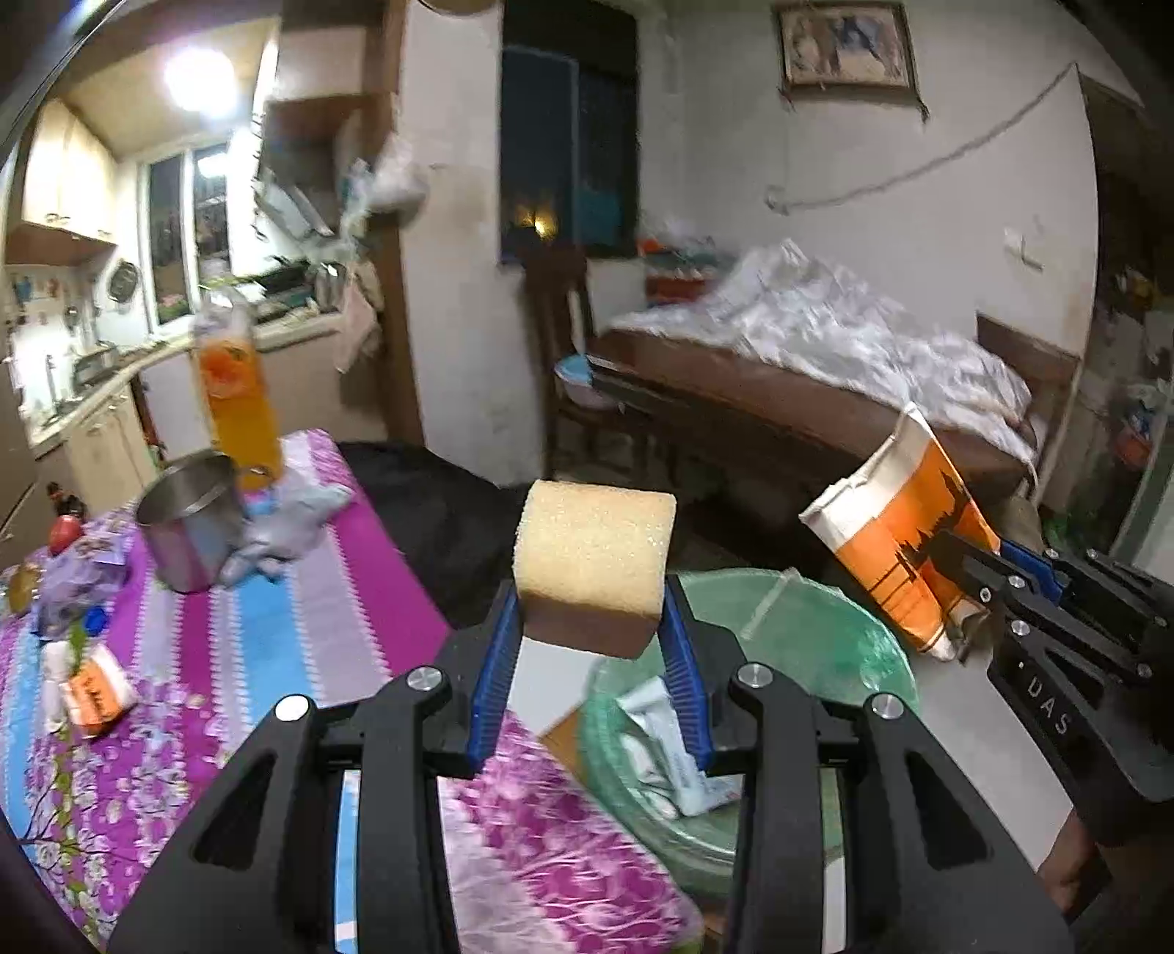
To push the juice bottle @ column 226, row 349 away from the yellow sponge block @ column 593, row 548, should I put my hand on the left or right side of the juice bottle @ column 226, row 349, as seen from the camera? Right.
Would a person facing the camera need to reach to their left to get the juice bottle @ column 226, row 349? No.
